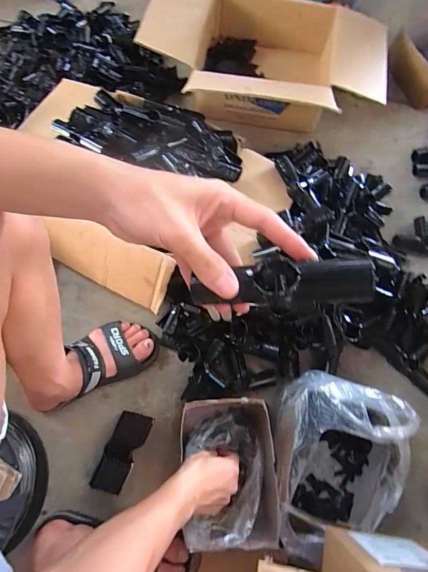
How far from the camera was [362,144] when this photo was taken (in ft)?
3.05

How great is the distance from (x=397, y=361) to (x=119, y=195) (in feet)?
2.18

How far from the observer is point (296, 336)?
626 millimetres

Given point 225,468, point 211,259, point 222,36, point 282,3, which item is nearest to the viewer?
point 211,259

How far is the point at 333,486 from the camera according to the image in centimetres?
64.1

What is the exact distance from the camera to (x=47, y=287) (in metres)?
0.42

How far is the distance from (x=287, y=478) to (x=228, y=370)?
0.657 ft

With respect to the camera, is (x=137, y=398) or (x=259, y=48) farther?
(x=259, y=48)

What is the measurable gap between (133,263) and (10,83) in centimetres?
58.3

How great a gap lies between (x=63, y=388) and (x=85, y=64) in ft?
2.45

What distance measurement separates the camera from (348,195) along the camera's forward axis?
2.265ft

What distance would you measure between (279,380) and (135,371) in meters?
0.28

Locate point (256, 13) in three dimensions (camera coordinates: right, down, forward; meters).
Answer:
(0.106, -0.703, 0.871)

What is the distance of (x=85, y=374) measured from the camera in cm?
59.3

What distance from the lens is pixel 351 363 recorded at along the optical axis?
28.88 inches

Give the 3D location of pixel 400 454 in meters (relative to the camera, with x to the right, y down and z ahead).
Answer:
(0.295, 0.266, 0.574)

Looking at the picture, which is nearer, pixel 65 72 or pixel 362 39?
pixel 65 72

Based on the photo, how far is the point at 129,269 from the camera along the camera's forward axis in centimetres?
65.0

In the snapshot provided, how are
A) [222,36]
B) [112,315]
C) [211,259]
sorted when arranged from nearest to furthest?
[211,259], [112,315], [222,36]

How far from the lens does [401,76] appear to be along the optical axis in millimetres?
879

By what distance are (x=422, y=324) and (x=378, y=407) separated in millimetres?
218

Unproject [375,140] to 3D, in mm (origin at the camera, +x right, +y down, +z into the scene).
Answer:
(424, -386, 922)

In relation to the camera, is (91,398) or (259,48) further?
(259,48)
